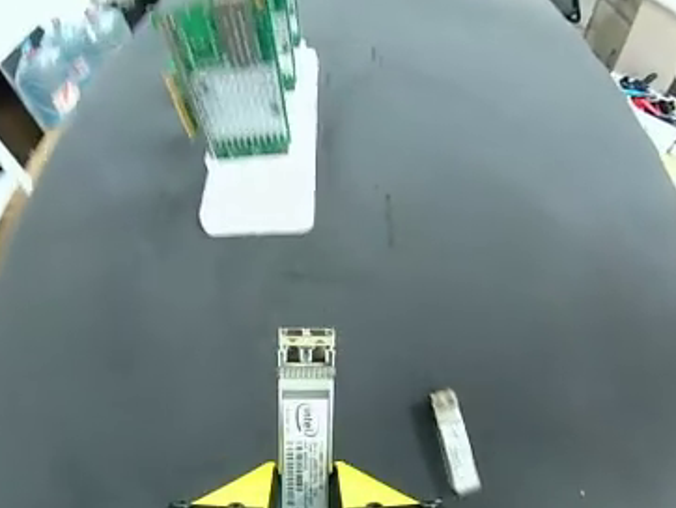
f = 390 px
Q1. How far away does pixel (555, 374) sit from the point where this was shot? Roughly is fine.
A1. 22 centimeters

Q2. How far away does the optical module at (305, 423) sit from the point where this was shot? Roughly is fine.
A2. 9 centimeters

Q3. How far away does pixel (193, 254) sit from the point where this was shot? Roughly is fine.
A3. 26 centimeters

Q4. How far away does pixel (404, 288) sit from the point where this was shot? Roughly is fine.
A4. 25 centimeters

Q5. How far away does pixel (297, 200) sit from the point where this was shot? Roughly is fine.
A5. 28 centimeters

